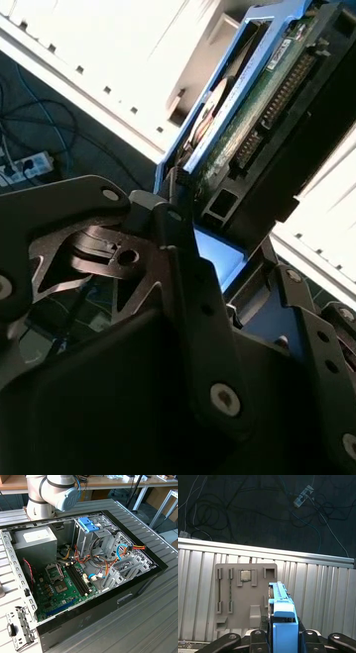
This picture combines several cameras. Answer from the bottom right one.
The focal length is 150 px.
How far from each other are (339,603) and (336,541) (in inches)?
40.70

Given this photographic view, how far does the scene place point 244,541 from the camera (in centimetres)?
134.2

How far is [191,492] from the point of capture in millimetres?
1336

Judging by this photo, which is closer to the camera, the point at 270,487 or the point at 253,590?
the point at 253,590

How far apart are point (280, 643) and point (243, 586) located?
389mm

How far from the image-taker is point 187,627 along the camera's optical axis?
1.601 feet

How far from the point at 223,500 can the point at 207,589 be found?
1.092 m

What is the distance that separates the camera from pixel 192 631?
1.602 ft

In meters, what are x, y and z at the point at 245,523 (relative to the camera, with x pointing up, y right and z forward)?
(0.366, -0.193, 1.346)

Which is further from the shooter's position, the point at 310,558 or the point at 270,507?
the point at 270,507

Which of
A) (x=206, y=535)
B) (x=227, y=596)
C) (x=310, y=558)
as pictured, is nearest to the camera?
(x=227, y=596)

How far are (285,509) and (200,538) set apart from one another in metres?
0.819

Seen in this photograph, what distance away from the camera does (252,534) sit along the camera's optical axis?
1347 mm

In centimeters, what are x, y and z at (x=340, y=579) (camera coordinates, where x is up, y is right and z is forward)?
(-5.7, 27.2, 52.8)

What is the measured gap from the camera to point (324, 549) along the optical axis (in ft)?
4.555

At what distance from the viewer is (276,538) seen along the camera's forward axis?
1.360 m

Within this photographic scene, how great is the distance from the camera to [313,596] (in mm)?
519

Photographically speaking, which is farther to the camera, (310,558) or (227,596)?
(310,558)

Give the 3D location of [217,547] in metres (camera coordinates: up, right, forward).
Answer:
(0.057, -0.169, 0.504)

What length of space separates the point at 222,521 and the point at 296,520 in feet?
2.236

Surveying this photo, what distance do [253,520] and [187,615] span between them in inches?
40.90

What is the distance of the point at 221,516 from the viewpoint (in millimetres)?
1339

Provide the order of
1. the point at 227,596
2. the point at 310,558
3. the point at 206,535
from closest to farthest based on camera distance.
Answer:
the point at 227,596 → the point at 310,558 → the point at 206,535
